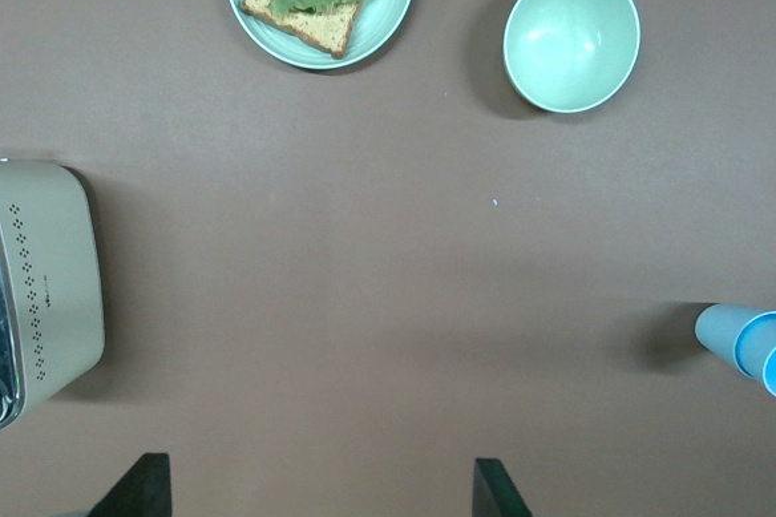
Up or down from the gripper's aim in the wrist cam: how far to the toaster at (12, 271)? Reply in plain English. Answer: Seen from the wrist camera, the toaster at (12, 271) sits off the gripper axis vertically, at 0.054m up.
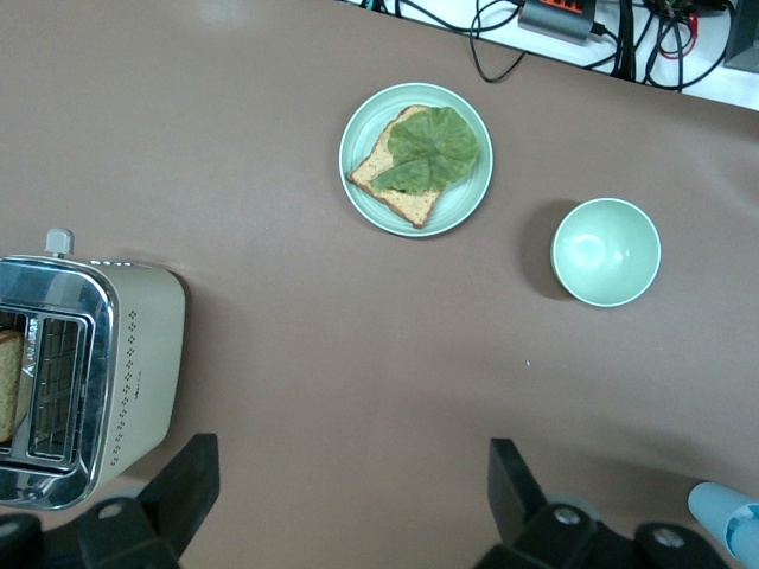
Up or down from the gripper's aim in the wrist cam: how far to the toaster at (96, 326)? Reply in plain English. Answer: Seen from the wrist camera, the toaster at (96, 326) sits off the gripper axis vertically, at 0.001m up.
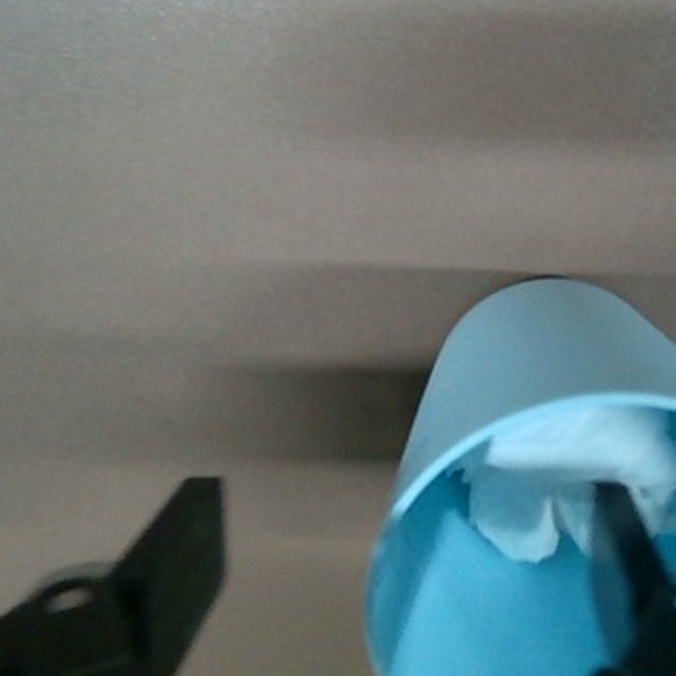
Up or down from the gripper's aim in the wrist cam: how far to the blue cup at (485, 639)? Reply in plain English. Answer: Seen from the wrist camera, the blue cup at (485, 639) sits off the gripper axis vertically, at 0.014m down.
